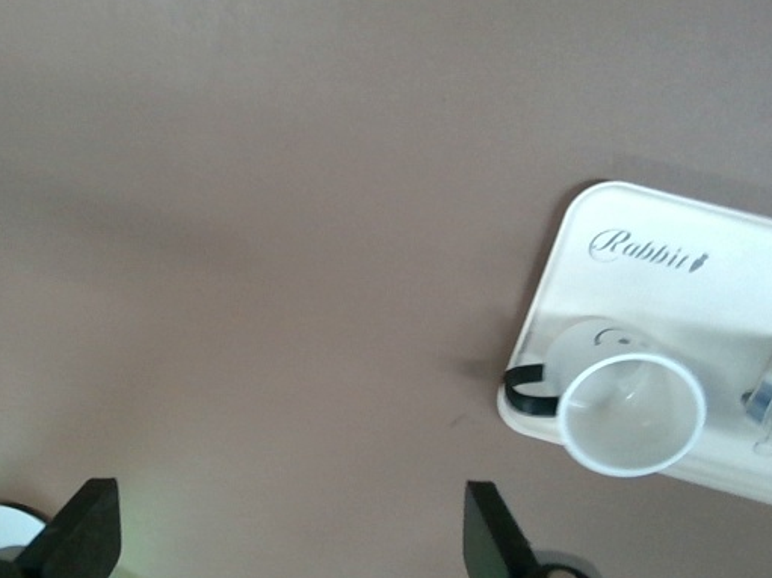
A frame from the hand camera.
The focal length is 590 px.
The left/right displacement of the tray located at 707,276 relative to the tool tip is thirty-one centimetres to the right.
Aligning the fingers with the tray, as seen in the wrist camera, takes a vertical move of five centimetres up.
Distance from the fingertips to the cup located at 630,406: forty-two centimetres.
The tray lies ahead of the gripper tips, along the gripper axis, by twenty-nine centimetres.
